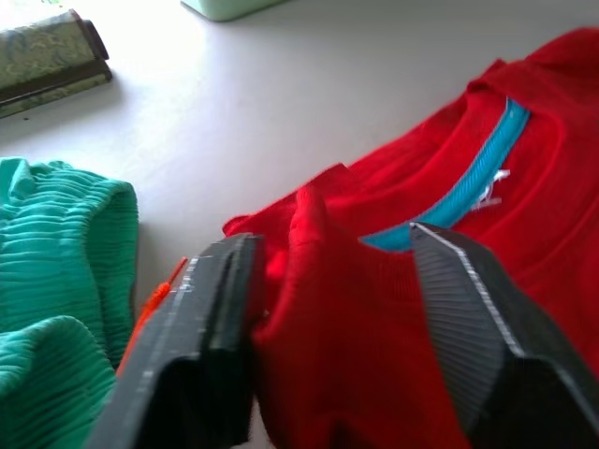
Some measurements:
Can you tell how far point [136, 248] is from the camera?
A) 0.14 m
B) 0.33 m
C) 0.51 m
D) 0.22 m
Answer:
A)
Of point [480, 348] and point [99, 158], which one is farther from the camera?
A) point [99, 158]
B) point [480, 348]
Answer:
A)
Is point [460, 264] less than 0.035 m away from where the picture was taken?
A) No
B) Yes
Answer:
A)
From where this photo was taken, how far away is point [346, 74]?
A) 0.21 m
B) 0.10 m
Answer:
A)
